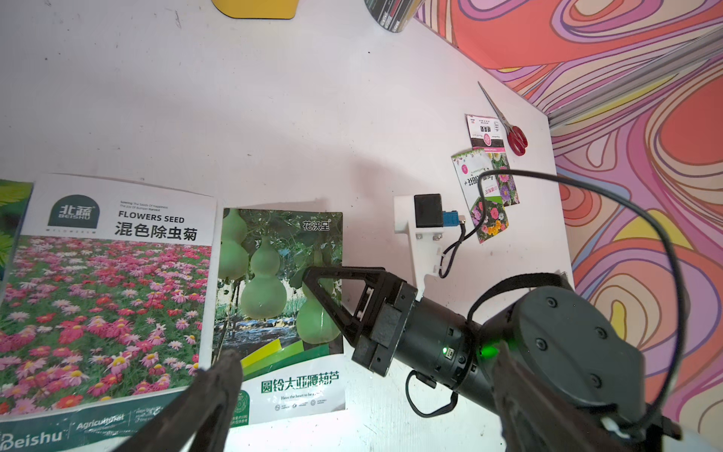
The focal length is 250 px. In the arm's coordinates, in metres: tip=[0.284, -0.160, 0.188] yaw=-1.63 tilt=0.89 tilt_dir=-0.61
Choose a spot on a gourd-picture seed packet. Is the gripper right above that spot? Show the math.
Gourd-picture seed packet: at (273, 297)
Going straight down, the gripper lands at: (262, 322)
Gap right in the picture ≈ 0.009 m
Gap up in the picture ≈ 0.021 m
Picture right, in the arm's axes = (cos(yaw), sin(yaw)) = (cos(-1.63), sin(-1.63)) = (-0.059, -0.998)
Picture up, in the arm's axes = (-sin(yaw), cos(yaw)) = (0.998, -0.059)
Move = gap right × picture right + gap up × picture up = 0.009 × (-0.059, -0.998) + 0.021 × (0.998, -0.059) = (0.020, -0.010) m
Target = tip + move = (0.284, -0.160) + (0.020, -0.010) = (0.304, -0.170) m
Length of the move = √(0.020² + (-0.010)²) = 0.022 m
Lined up (within 0.02 m)? 0.022 ≥ 0.02, so no
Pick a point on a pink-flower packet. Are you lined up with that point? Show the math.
Pink-flower packet: at (105, 304)
Going straight down, the gripper lands at: (262, 322)
Gap right in the picture ≈ -0.109 m
Gap up in the picture ≈ 0.017 m
Picture right, in the arm's axes = (cos(yaw), sin(yaw)) = (cos(-1.63), sin(-1.63)) = (-0.059, -0.998)
Picture up, in the arm's axes = (-sin(yaw), cos(yaw)) = (0.998, -0.059)
Move = gap right × picture right + gap up × picture up = -0.109 × (-0.059, -0.998) + 0.017 × (0.998, -0.059) = (0.023, 0.108) m
Target = tip + move = (0.284, -0.160) + (0.023, 0.108) = (0.307, -0.052) m
Length of the move = √(0.023² + 0.108²) = 0.110 m
Lined up (within 0.02 m)? 0.110 ≥ 0.02, so no
